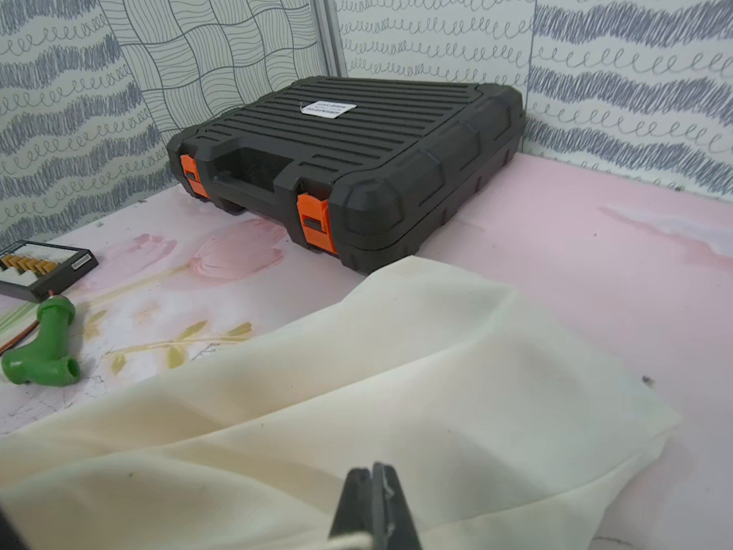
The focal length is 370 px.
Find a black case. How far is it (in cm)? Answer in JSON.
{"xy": [381, 169], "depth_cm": 30.4}
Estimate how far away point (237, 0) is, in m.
0.580
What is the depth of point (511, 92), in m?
0.401
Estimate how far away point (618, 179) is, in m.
0.383
